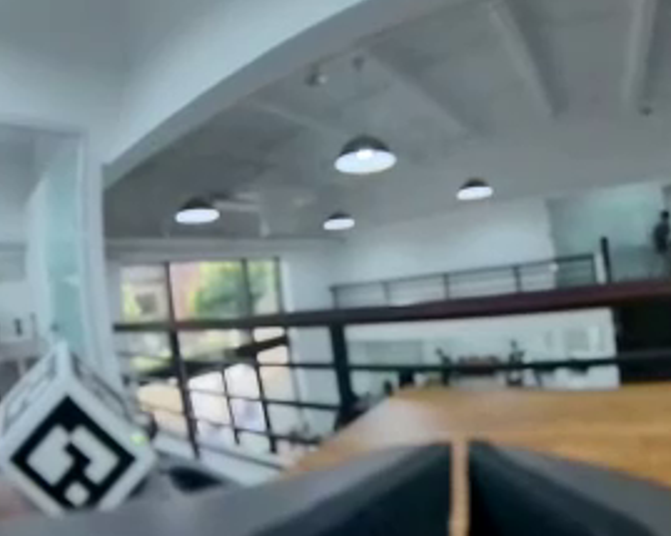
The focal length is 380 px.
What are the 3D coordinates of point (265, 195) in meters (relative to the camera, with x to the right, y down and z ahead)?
(-1.068, -1.075, 5.795)

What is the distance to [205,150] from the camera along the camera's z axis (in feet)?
20.49

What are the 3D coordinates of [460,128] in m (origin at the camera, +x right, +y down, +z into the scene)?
(1.992, -2.375, 5.809)

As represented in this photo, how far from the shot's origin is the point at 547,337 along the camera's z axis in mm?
5836

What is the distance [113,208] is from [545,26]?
6260mm

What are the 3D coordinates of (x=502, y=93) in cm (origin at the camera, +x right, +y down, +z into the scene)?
(229.0, -257.8, 473.8)

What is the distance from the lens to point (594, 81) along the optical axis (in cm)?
418.7

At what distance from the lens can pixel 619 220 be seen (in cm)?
510.2

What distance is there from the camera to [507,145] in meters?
6.06

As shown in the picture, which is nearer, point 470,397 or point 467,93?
point 470,397

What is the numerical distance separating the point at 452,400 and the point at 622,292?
573 millimetres

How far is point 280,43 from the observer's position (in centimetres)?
154.0

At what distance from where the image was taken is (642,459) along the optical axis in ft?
1.34

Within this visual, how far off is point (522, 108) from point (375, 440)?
5.97m

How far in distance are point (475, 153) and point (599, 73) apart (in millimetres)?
2729

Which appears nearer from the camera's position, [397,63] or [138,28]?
[138,28]

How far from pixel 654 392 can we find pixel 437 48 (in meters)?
4.27

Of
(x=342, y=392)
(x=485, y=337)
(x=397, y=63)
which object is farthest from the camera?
(x=485, y=337)

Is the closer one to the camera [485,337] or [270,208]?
[270,208]

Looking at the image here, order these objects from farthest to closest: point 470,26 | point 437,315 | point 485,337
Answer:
point 485,337 → point 470,26 → point 437,315

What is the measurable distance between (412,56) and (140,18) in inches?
110.46

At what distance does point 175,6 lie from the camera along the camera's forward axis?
90.39 inches

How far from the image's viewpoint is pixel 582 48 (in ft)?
11.62
